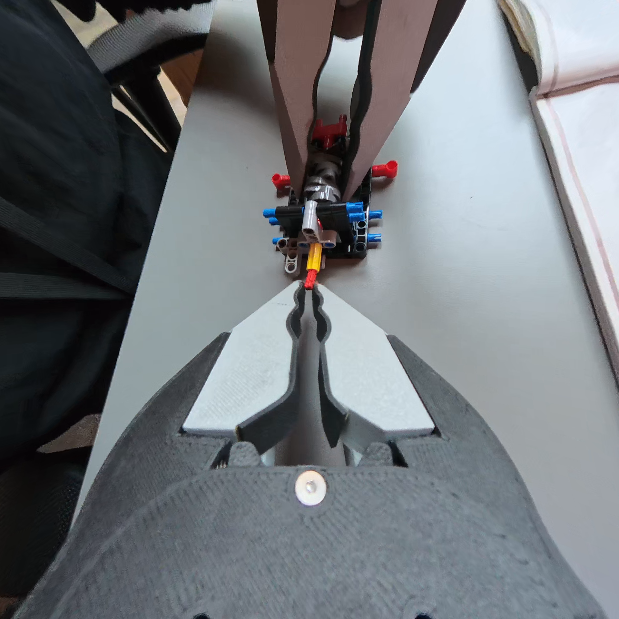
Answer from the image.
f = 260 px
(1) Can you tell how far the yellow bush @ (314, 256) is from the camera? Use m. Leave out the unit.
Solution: 0.148
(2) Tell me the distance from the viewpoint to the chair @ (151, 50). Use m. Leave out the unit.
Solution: 0.329
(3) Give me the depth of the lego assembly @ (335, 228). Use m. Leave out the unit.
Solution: 0.147
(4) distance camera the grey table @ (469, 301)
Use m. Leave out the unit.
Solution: 0.141
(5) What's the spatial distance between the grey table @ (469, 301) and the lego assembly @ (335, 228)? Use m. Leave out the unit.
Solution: 0.084
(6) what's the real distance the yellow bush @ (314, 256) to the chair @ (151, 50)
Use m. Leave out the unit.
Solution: 0.405
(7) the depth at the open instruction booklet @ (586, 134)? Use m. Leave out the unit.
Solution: 0.143
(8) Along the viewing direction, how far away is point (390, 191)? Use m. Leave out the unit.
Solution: 0.172
